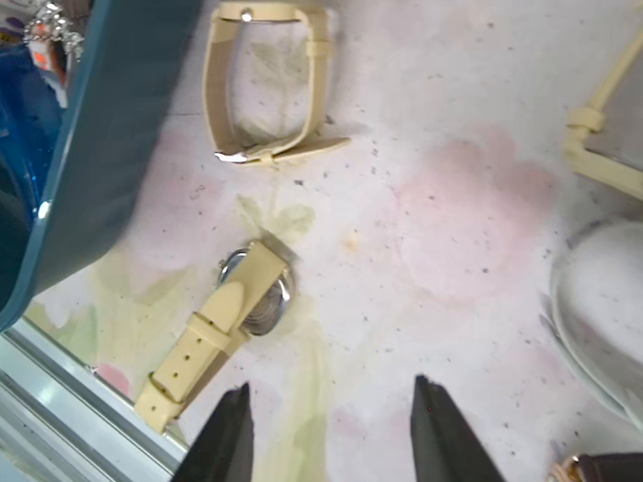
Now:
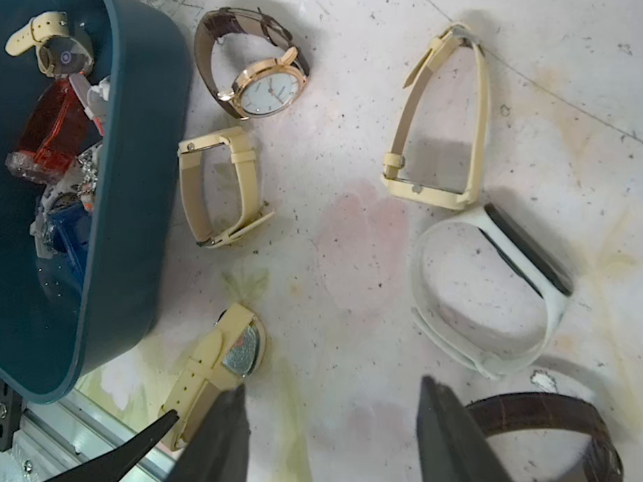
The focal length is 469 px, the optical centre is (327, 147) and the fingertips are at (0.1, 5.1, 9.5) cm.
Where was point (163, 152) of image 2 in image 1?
[179, 5]
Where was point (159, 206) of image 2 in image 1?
[161, 85]
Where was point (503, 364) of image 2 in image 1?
out of view
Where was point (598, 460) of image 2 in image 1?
out of view
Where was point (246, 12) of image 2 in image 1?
out of view
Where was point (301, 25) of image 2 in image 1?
out of view
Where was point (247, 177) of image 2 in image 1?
[320, 81]
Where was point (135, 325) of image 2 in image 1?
[100, 240]
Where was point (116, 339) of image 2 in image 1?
[74, 258]
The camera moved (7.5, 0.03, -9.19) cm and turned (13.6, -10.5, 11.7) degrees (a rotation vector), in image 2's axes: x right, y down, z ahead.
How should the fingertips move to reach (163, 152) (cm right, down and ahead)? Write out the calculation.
Same point in image 1: (179, 5)
Lens distortion: small
Corrected for the turn = (179, 5) rotated by (-13.6, 10.5, -11.7) degrees = (260, 145)
Shift in x = 260 - 163 = 97 px
Pixels from centre = 260 - 327 = -67 px
Depth = (focal length × move right - pixels from centre × move ahead) / shift = (469 × 7.5 - (-67) × (-9.19)) / 97 = (3517.5 - 615.73) / 97 = 2901.77 / 97 = 29.9 cm
Right of the camera = (x - centre x) × depth / focal length = (163 - 327) × 29.9 / 469 = -10.5 cm
Down from the camera = (y - centre y) × depth / focal length = (152 - 147) × 29.9 / 469 = 0.3 cm
From the fingertips = (right, down, depth) - fingertips = (-10.5, 0.3, 29.9) - (0.1, 5.1, 9.5) = (-10.6, -4.8, 20.4) cm
Between the fingers? no
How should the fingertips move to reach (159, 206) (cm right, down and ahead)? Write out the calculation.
Same point in image 1: (161, 85)
Lens distortion: small
Corrected for the turn = (161, 85) rotated by (-13.6, 10.5, -11.7) degrees = (255, 222)
Shift in x = 255 - 159 = 96 px
Pixels from centre = 255 - 327 = -72 px
Depth = (focal length × move right - pixels from centre × move ahead) / shift = (469 × 7.5 - (-72) × (-9.19)) / 96 = (3517.5 - 661.68) / 96 = 2855.82 / 96 = 29.7 cm
Right of the camera ≈ -10.7 cm
Down from the camera ≈ 3.5 cm
From the fingertips = (right, down, depth) - fingertips = (-10.7, 3.5, 29.7) - (0.1, 5.1, 9.5) = (-10.8, -1.6, 20.2) cm
Between the fingers? no
